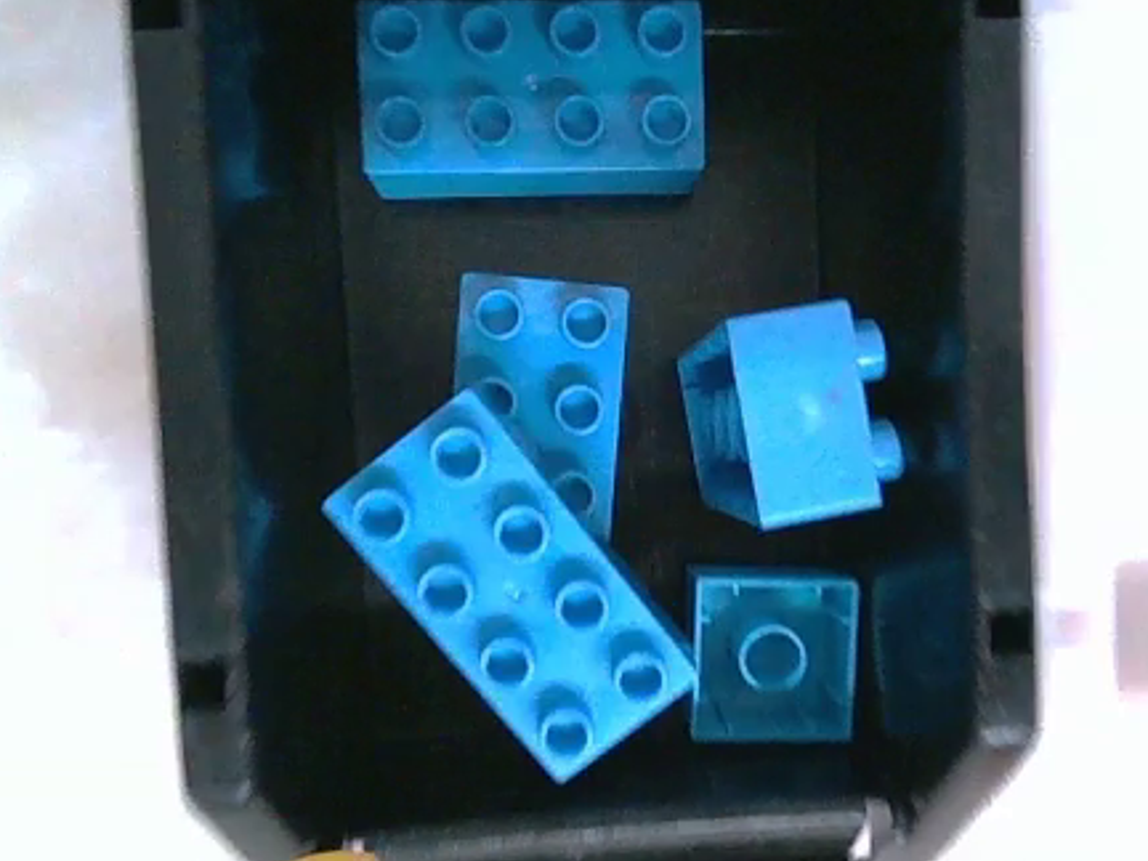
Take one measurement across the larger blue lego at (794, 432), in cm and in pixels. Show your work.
Real size ≈ 3.2 cm
Opposite edges: (772, 311), (812, 522)
Size in the image = √((812 - 772)² + (522 - 311)²) = 215 px
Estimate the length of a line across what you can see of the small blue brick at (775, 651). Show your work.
Real size ≈ 3.4 cm
Opposite edges: (775, 570), (775, 742)
Size in the image = 742 - 570 = 172 px
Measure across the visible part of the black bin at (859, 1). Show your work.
Real size ≈ 11.7 cm
Opposite edges: (160, 395), (1021, 377)
Size in the image = √((1021 - 160)² + (395 - 377)²) = 861 px
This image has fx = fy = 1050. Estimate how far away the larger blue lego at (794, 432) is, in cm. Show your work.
Depth = focal length × real size / size in the image = 1050 × 3.2 / 215 = 15.6 cm
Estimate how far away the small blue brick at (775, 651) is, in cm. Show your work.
Depth = focal length × real size / size in the image = 1050 × 3.4 / 172 = 20.8 cm
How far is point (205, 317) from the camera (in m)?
0.137
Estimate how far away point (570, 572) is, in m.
0.177
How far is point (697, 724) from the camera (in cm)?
20.1
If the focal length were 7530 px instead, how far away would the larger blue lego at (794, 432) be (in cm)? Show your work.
Depth = focal length × real size / size in the image = 7530 × 3.2 / 215 = 112.1 cm
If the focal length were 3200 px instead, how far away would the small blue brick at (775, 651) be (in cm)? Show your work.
Depth = focal length × real size / size in the image = 3200 × 3.4 / 172 = 63.3 cm
